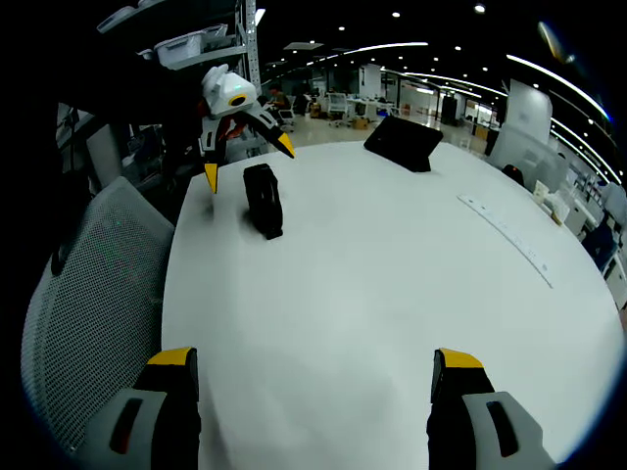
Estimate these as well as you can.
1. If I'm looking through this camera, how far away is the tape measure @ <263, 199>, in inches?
11.3 in.
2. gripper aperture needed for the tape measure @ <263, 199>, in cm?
I'd say 4.7 cm.
